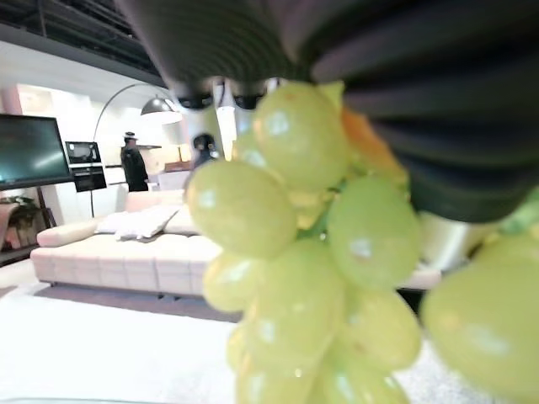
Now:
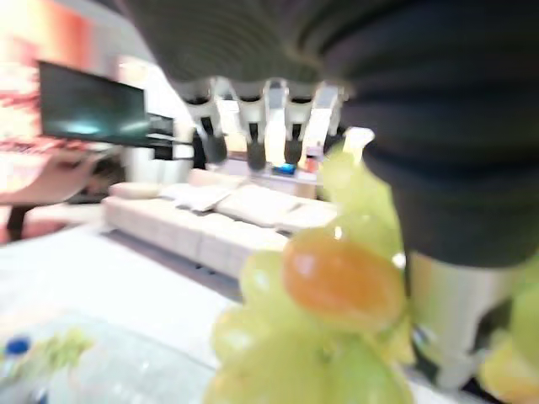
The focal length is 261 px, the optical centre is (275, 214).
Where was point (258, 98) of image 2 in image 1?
on the gripper
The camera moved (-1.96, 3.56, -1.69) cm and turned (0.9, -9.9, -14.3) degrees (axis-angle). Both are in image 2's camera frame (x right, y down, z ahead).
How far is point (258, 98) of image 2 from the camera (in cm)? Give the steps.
Match in image 1: it moves with the camera, so can't triangulate
Depth by eye: about 11.5 cm
